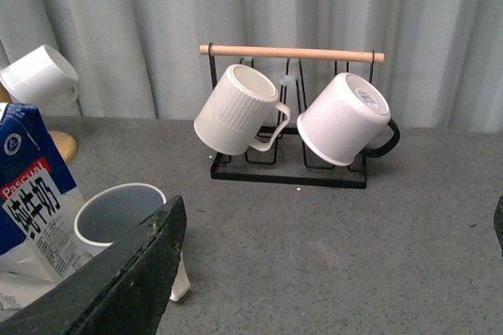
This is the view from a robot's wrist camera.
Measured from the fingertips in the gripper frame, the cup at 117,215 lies 8 inches left, 8 inches down and 8 inches forward.
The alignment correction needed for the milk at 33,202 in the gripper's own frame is 9 inches left and 6 inches down.
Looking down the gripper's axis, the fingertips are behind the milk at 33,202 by 6 inches.
